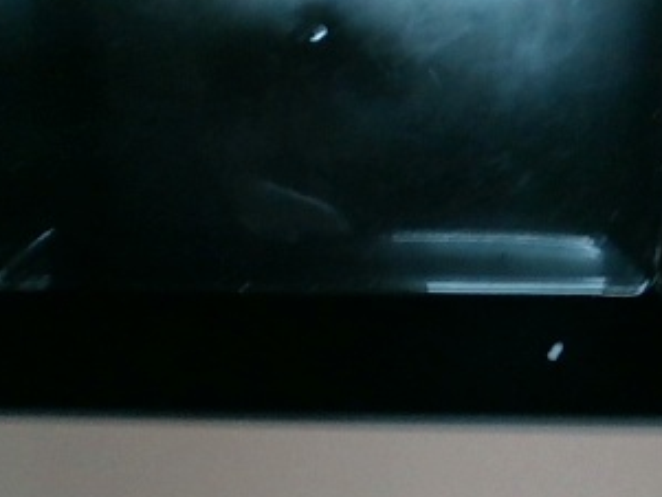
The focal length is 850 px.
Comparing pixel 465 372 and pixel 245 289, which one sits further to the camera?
pixel 245 289

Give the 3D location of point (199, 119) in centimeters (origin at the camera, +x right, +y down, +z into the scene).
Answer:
(-5.7, -5.6, 36.8)

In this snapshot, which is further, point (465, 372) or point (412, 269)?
point (412, 269)

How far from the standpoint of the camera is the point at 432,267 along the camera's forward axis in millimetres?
386

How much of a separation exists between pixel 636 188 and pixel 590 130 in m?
0.034

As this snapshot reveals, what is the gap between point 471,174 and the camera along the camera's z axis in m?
0.373

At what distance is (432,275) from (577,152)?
83 millimetres

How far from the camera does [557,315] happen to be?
37.0 cm

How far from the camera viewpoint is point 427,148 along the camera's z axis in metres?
0.369

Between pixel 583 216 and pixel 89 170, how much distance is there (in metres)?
0.220

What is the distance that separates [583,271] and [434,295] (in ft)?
0.223

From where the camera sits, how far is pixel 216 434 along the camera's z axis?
0.416m

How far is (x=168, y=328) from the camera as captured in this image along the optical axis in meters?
0.361

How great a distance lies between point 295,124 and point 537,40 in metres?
0.107

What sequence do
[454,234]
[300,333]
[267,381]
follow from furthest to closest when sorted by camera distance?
[454,234] → [300,333] → [267,381]

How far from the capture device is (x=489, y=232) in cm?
38.1

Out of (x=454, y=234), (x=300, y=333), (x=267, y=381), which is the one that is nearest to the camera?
(x=267, y=381)

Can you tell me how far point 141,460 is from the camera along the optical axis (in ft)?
1.382

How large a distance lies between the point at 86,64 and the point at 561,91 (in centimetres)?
20.3

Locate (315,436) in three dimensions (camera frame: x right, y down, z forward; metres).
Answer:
(-0.008, 0.091, 0.415)

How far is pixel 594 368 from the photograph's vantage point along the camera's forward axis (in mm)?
329

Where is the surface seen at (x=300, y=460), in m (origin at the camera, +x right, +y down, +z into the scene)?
(-0.015, 0.104, 0.419)

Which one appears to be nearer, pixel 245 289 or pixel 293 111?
pixel 293 111
